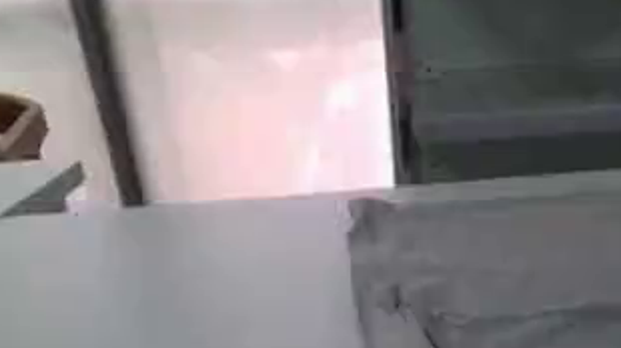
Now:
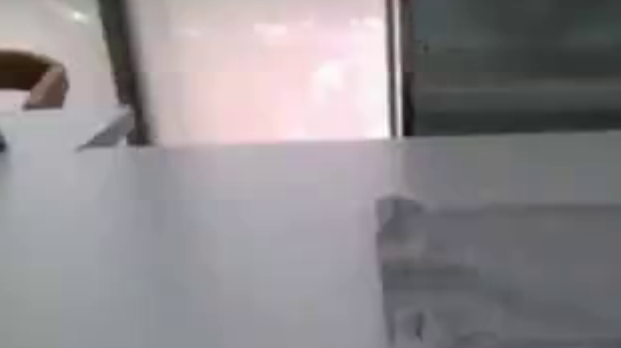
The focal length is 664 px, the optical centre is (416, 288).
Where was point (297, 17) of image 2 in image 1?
[290, 44]
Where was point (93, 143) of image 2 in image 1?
[18, 209]
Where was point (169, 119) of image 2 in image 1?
[161, 164]
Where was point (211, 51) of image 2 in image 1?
[201, 85]
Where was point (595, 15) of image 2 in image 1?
[612, 26]
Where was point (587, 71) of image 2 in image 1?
[607, 88]
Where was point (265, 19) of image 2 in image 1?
[256, 48]
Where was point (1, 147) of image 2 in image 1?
out of view
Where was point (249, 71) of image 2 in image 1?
[242, 104]
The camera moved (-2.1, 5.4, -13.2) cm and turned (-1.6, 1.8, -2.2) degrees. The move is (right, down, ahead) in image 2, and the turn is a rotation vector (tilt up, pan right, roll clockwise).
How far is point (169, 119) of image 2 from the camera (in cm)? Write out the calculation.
Match in image 1: (161, 164)
Lens distortion: small
With the camera's turn undone = (161, 164) rotated by (1.6, -1.8, 2.2) degrees = (141, 133)
Disparity in x = 141 - 169 = -28 px
Pixels from centre = 141 - 416 = -275 px
Depth = (focal length * move right - pixels from centre * move ahead) / disparity = (664 * (-2.1) - (-275) * (-13.2)) / (-28) = (-1394.4 - 3630) / (-28) = -5024.4 / (-28) = 179.4 cm
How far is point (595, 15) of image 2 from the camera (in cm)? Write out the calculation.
Match in image 1: (612, 26)
Lens distortion: small
With the camera's turn undone = (612, 26) rotated by (1.6, -1.8, 2.2) degrees = (602, 14)
Disparity in x = 602 - 595 = 7 px, too small to triangulate
Depth ≈ 149.6 cm
